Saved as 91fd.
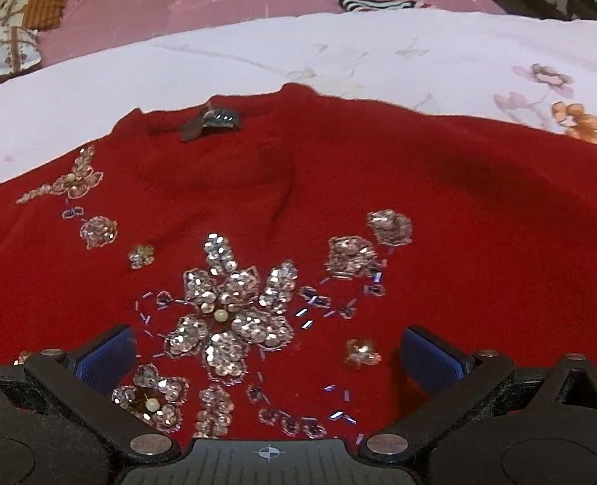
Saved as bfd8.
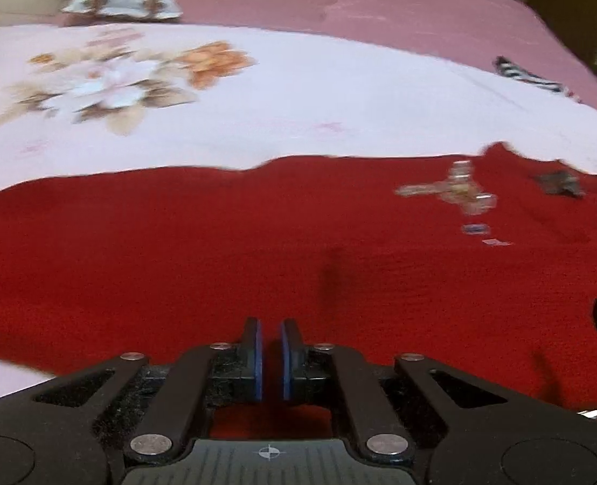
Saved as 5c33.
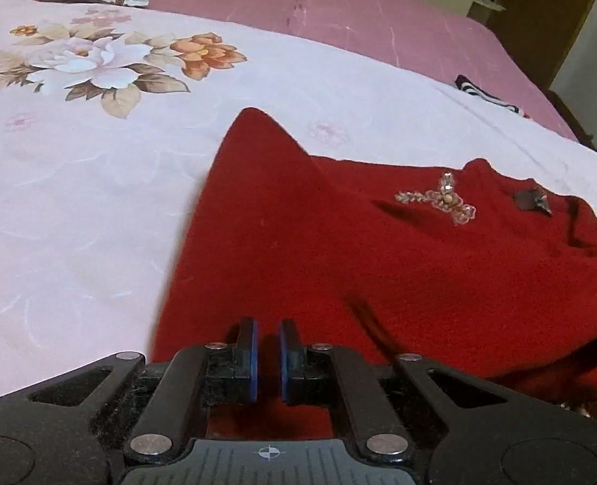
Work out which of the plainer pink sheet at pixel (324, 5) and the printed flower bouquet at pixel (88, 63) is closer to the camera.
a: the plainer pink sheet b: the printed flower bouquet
b
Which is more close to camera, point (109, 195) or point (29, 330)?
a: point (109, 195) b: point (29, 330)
b
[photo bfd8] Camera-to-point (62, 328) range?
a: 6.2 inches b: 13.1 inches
a
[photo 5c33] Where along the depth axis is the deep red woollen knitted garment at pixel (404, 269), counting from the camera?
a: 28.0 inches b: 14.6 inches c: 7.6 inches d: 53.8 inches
c
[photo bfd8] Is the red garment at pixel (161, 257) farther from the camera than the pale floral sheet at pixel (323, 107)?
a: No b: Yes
a
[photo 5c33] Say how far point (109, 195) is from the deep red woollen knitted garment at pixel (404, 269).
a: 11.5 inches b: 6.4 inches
b
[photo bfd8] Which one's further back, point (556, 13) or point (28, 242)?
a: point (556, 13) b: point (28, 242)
a
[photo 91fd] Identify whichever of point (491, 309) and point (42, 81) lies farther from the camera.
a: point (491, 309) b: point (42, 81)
b
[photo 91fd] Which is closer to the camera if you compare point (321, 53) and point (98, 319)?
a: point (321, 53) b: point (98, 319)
b
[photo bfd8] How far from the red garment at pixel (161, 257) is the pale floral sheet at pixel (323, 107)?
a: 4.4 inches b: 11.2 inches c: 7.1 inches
c
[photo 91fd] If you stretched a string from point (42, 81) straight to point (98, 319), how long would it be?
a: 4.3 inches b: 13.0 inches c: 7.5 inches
b
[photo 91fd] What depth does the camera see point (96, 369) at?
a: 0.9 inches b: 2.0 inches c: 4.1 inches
c
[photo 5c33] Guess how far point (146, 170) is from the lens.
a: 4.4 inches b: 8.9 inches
b
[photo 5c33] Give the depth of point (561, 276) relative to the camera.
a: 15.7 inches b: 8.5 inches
b
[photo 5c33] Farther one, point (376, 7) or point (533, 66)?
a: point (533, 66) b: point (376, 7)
a
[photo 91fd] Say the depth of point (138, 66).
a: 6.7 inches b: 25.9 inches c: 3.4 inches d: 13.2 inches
d
